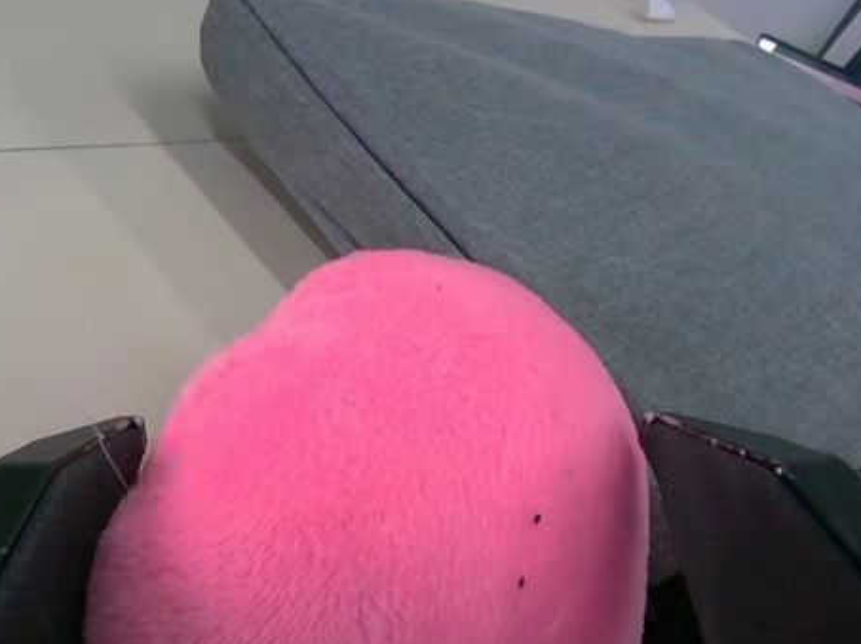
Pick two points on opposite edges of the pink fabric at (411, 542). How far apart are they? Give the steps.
Physical span ≈ 6.7 cm
Edges: (103, 542), (645, 542)
Span in the image = 645 − 103 = 542 px
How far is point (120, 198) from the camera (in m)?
0.212
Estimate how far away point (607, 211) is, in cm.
18.3
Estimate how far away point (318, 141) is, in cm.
18.5
